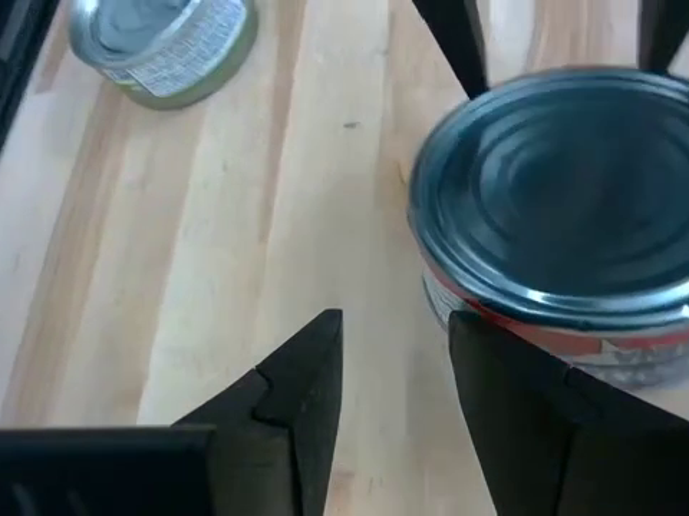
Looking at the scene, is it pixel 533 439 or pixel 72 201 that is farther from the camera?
pixel 72 201

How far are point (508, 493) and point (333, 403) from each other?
0.111 feet

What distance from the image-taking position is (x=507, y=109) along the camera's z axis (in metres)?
0.113

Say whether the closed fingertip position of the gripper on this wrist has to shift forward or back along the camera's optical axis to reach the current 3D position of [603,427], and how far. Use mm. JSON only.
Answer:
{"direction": "back", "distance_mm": 53}

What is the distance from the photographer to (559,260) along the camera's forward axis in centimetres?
10.2

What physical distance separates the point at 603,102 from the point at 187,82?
0.182m

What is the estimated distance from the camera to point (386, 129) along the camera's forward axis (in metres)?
0.195

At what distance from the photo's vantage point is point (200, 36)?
220mm

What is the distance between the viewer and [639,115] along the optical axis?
0.342 ft

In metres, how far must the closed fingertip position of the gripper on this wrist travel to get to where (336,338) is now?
0.025

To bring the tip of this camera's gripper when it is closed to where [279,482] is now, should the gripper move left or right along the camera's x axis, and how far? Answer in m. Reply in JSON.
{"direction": "left", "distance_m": 0.022}

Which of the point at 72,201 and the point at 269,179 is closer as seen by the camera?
the point at 269,179

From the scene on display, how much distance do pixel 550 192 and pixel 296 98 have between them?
0.477ft

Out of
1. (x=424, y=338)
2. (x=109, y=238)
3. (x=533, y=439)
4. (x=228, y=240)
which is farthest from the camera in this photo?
(x=109, y=238)

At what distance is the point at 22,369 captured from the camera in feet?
0.709

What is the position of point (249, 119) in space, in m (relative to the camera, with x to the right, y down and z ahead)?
(-0.045, -0.066, 0.224)

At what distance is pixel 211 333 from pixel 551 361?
0.472 ft

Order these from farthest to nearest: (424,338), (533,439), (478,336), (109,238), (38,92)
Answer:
(38,92) → (109,238) → (424,338) → (478,336) → (533,439)

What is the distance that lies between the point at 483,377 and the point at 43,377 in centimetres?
20.4

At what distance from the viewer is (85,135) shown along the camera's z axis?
26.4 centimetres

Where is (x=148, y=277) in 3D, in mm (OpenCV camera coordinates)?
(-87, 9, 211)

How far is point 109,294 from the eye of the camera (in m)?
0.215

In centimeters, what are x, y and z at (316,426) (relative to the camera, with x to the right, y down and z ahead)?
(-0.4, 2.6, 7.1)

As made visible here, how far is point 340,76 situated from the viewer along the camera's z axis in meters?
0.215

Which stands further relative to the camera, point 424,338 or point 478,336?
point 424,338

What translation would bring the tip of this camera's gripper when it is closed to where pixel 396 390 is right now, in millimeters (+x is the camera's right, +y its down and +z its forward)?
(3, 26, 47)

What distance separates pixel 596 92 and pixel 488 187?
1.35 inches
